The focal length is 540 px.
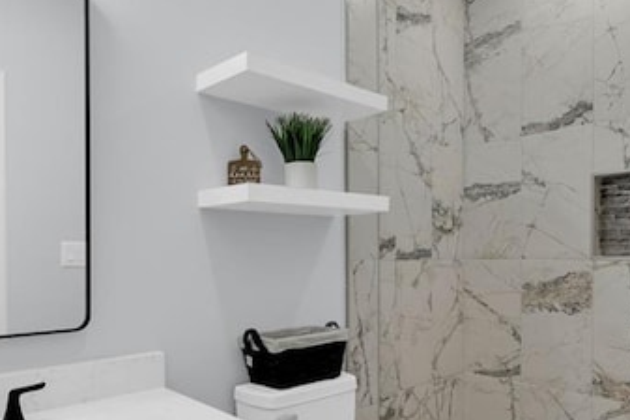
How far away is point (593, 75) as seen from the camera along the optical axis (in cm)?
245

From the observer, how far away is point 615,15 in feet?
7.88

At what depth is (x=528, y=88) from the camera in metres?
2.64

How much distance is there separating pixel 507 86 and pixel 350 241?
121 cm

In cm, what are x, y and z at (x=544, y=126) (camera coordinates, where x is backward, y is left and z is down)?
(-258, -103, -37)

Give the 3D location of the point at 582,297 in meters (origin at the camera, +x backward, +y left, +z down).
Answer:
(-2.42, -1.14, 0.38)

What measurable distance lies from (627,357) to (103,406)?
6.71ft

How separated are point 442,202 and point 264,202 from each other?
1354mm

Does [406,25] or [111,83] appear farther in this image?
[406,25]

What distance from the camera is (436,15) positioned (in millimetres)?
2706

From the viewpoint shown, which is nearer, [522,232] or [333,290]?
[333,290]

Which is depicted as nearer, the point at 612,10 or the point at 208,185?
the point at 208,185

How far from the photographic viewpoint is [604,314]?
92.5 inches

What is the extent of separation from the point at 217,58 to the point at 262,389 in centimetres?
104

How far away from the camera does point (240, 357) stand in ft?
5.58

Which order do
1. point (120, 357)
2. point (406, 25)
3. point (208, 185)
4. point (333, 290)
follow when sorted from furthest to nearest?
point (406, 25)
point (333, 290)
point (208, 185)
point (120, 357)

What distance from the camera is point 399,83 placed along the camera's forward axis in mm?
2449

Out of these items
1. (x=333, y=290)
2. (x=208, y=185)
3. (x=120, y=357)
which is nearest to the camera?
(x=120, y=357)

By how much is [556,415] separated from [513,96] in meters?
1.48

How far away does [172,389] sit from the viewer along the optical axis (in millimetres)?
1525

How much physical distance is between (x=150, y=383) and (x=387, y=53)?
1.69m

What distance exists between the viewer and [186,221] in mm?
1586

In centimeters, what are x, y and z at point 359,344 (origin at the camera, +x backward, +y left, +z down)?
(-211, -17, 53)
